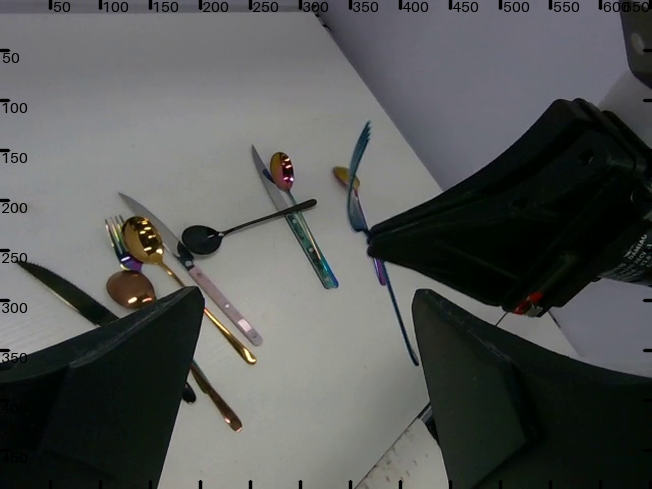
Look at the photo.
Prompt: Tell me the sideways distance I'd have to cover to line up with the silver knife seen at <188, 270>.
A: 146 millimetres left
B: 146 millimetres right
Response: A

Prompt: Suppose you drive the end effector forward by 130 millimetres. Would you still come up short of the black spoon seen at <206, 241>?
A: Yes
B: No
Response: A

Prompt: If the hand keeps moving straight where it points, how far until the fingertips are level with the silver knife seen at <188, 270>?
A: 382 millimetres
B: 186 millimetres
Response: B

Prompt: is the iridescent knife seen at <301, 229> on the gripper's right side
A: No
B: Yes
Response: A

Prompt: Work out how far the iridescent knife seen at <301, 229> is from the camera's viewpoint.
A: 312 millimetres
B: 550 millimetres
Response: B

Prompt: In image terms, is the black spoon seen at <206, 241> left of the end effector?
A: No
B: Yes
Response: B

